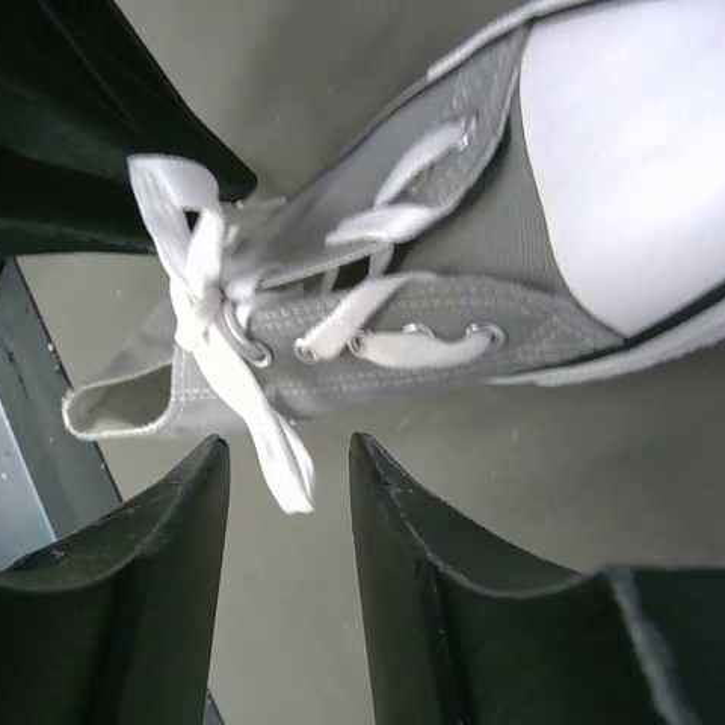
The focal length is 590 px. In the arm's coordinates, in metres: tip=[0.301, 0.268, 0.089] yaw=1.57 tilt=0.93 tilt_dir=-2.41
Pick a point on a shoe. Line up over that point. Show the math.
Shoe: at (485, 228)
Going straight down, the gripper lands at: (437, 389)
Error right in the picture ≈ 0.035 m
Error up in the picture ≈ 0.054 m
Picture right, in the arm's axes = (cos(yaw), sin(yaw)) = (cos(1.57), sin(1.57)) = (0.001, 1.000)
Picture up, in the arm's axes = (-sin(yaw), cos(yaw)) = (-1.000, 0.001)
Move = error right · picture right + error up · picture up = 0.035 · (0.001, 1.000) + 0.054 · (-1.000, 0.001) = (-0.054, 0.035) m
New position = tip + move = (0.301, 0.268) + (-0.054, 0.035) = (0.247, 0.303) m
Length of the move = √((-0.054)² + 0.035²) = 0.064 m
Lined up already (within 0.02 m)? 0.064 ≥ 0.02, so no
